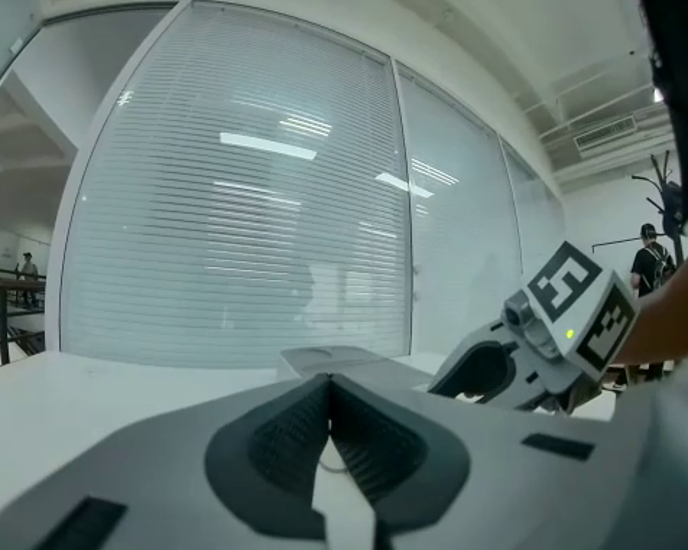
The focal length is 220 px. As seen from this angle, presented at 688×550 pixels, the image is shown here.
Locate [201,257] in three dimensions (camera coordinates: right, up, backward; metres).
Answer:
(-0.369, 0.043, -0.498)

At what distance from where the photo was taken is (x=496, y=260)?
3.615ft

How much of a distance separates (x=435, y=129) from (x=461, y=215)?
1.567 ft

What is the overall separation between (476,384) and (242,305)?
534 millimetres

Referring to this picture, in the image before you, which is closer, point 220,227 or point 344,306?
point 220,227

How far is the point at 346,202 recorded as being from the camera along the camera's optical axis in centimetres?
69.9

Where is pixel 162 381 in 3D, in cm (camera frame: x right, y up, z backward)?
(-39.7, -24.5, -36.7)

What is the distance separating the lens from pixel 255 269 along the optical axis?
0.563m

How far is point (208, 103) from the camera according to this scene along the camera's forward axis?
49.9 centimetres

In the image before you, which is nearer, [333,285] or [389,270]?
[333,285]

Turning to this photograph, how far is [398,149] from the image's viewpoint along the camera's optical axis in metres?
0.822

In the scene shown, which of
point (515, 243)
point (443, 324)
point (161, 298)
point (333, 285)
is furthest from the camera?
point (515, 243)

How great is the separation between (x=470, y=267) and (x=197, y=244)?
110.0cm

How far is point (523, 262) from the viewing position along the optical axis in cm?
127.3

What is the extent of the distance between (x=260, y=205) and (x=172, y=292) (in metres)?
0.336

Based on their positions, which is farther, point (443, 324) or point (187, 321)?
point (443, 324)

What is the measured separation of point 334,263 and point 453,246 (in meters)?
0.585

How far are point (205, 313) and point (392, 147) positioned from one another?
89.5 cm

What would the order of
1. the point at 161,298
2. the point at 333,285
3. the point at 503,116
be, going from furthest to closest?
the point at 503,116, the point at 333,285, the point at 161,298

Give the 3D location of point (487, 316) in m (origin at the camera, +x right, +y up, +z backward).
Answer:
(0.749, -0.222, -1.035)

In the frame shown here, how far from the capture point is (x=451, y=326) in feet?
2.937

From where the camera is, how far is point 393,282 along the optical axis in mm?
768

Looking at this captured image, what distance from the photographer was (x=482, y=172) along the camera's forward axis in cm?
112.3
